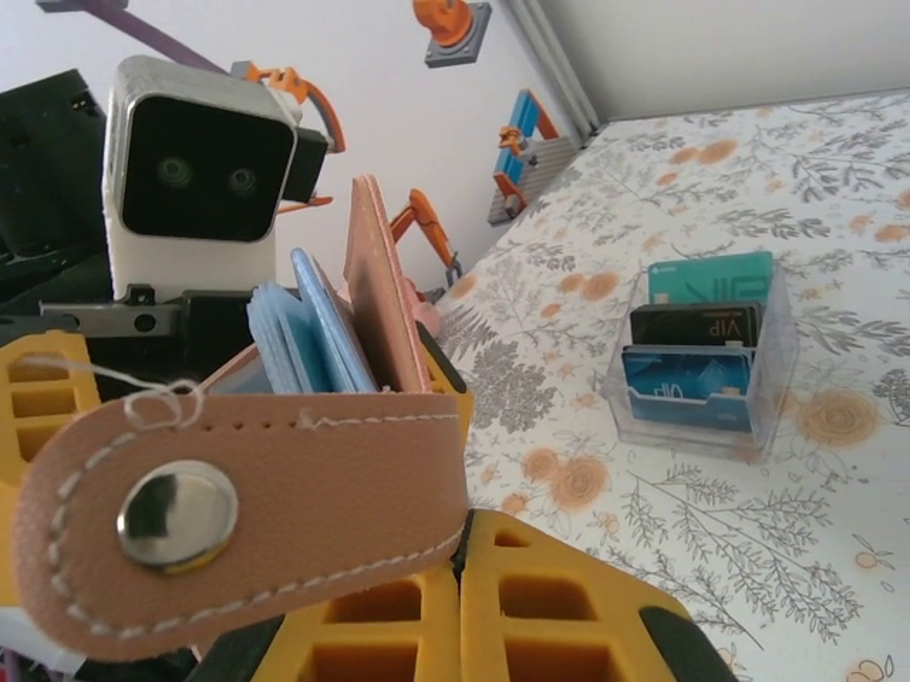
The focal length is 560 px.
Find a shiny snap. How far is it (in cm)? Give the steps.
Position in the image: (178, 515)
Edge pixels: (129, 491), (228, 541)
Apparent size = sqrt((228 - 129)^2 + (541 - 491)^2) = 111 px
Real size: about 1.0 cm
Depth = focal length * real size / apparent size = 560 * 1.0 / 111 = 5.0 cm
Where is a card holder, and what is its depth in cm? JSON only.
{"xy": [349, 483], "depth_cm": 6.4}
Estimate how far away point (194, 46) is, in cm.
61.4
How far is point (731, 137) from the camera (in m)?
0.600
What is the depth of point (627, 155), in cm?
70.8
